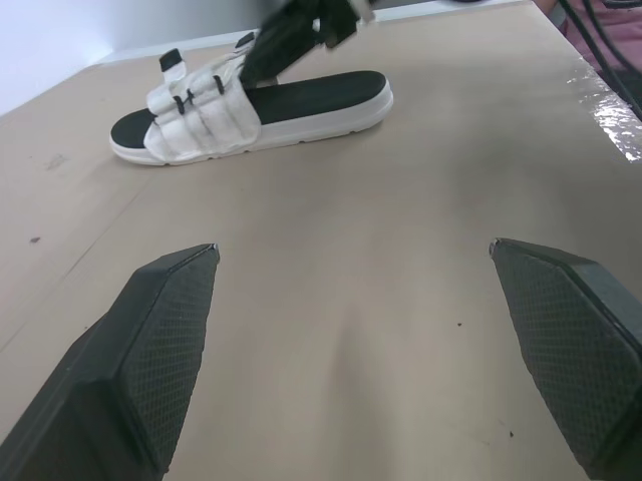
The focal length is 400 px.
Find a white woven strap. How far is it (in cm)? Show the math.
Pixel: (204, 110)
Opposite edges: (188, 75), (207, 154)
Size in the image = √((207 − 188)² + (154 − 75)²) = 81 px
Physical size ≈ 6.1 cm
Distance = focal length × physical size ÷ size in the image = 400 × 6.1 ÷ 81 = 30.1 cm
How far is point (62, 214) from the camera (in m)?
0.310
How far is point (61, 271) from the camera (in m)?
0.256
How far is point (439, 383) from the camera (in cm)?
15.4
